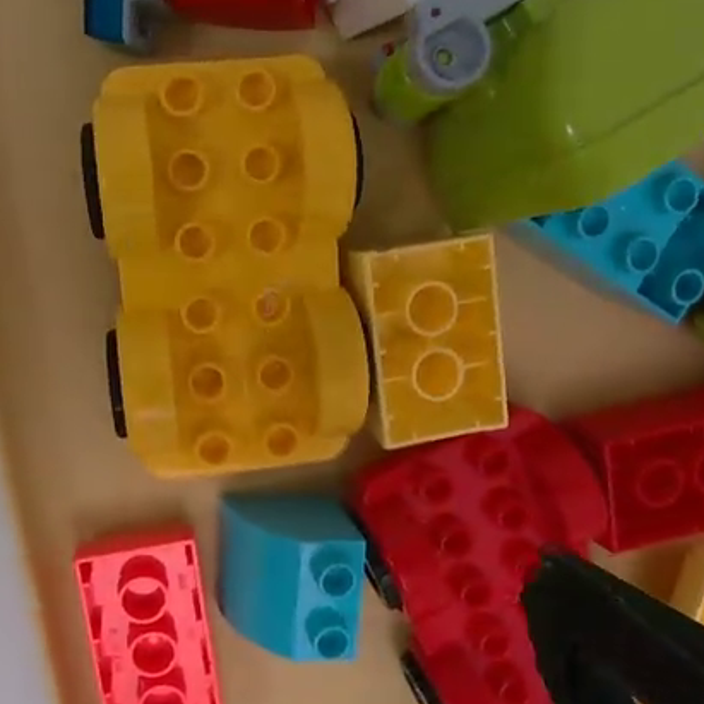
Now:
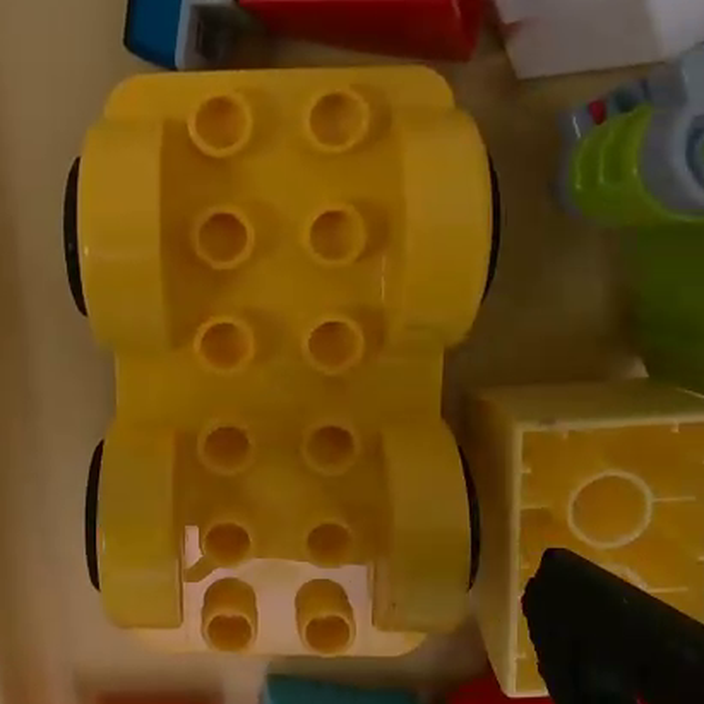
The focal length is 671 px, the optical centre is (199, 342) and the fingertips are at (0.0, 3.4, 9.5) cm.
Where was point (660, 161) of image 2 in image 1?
[416, 67]
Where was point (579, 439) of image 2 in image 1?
[405, 259]
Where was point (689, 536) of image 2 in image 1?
[482, 324]
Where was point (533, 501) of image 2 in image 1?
[384, 309]
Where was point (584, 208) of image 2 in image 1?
[394, 112]
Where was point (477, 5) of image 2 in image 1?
out of view
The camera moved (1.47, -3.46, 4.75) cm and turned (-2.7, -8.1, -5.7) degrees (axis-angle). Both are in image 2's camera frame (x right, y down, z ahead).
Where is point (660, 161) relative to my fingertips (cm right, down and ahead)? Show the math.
In image 1: (416, 67)
Lens distortion: small
Without the rotation = (416, 67) rotated by (2.7, 8.1, 5.7) degrees = (563, 41)
Disparity in y = 41 - 161 = -120 px
Pixels from centre = 41 - 342 = -301 px
Depth = (focal length × move down - pixels from centre × move ahead) / disparity = (671 × (-3.46) - (-301) × 4.75) / (-120) = (-2321.66 - (-1429.75)) / (-120) = -891.91 / (-120) = 7.4 cm
Right of the camera = (x - centre x) × depth / focal length = (660 - 199) × 7.4 / 671 = 5.1 cm
Down from the camera = (y - centre y) × depth / focal length = (161 - 342) × 7.4 / 671 = -2.0 cm
Offset = (right, down, depth) - fingertips = (5.1, -2.0, 7.4) - (0.0, 3.4, 9.5) = (5.1, -5.4, -2.1) cm
Is that point where the fingertips would close? no
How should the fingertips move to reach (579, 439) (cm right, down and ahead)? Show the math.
In image 1: (405, 259)
Lens distortion: small
Without the rotation = (405, 259) rotated by (2.7, 8.1, 5.7) degrees = (525, 248)
Disparity in y = 248 - 439 = -191 px
Pixels from centre = 248 - 342 = -94 px
Depth = (focal length × move down - pixels from centre × move ahead) / disparity = (671 × (-3.46) - (-94) × 4.75) / (-191) = (-2321.66 - (-446.5)) / (-191) = -1875.16 / (-191) = 9.8 cm
Right of the camera = (x - centre x) × depth / focal length = (579 - 199) × 9.8 / 671 = 5.5 cm
Down from the camera = (y - centre y) × depth / focal length = (439 - 342) × 9.8 / 671 = 1.4 cm
Offset = (right, down, depth) - fingertips = (5.5, 1.4, 9.8) - (0.0, 3.4, 9.5) = (5.5, -2.0, 0.3) cm
Is that point where the fingertips would close? no
